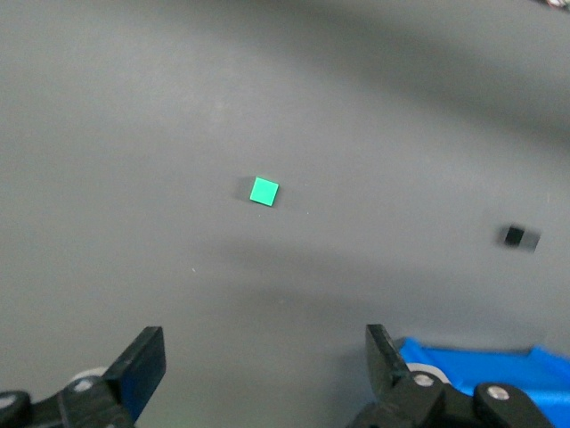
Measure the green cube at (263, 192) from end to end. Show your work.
Physical size ≈ 3.6 cm
Edges: (260, 202), (267, 180)
Size in pixels = sqrt((267 - 260)^2 + (202 - 180)^2) = 23 px
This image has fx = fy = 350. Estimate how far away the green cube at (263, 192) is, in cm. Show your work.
Depth = focal length * physical size / size in pixels = 350 * 3.6 / 23 = 54.8 cm
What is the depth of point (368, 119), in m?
0.561
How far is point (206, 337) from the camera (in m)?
0.600
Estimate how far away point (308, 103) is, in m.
0.546
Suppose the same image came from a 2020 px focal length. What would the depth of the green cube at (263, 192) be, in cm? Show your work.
Depth = focal length * physical size / size in pixels = 2020 * 3.6 / 23 = 316.2 cm
